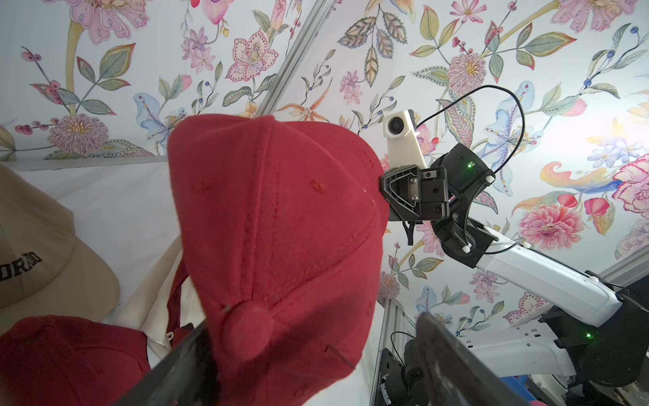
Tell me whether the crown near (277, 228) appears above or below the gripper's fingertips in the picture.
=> Above.
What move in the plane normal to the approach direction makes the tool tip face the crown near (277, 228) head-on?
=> 15 millimetres left, then 45 millimetres up.
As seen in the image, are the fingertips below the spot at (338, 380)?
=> No.
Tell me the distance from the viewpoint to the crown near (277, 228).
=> 76 millimetres.
